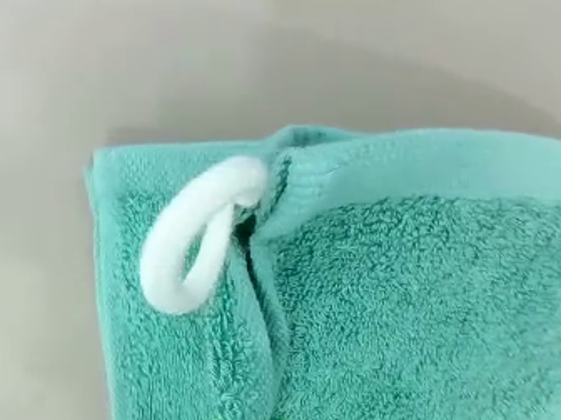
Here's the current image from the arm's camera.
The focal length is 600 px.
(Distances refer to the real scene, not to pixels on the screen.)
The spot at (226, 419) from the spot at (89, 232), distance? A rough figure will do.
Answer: ~110 mm
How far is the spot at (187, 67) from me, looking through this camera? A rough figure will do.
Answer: The depth is 209 mm.
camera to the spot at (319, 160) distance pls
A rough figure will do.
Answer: Its depth is about 164 mm.
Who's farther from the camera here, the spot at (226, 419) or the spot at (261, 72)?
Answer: the spot at (261, 72)
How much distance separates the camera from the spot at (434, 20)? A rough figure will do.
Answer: Looks like 205 mm.
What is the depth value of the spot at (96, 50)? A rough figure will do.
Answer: Depth: 209 mm.
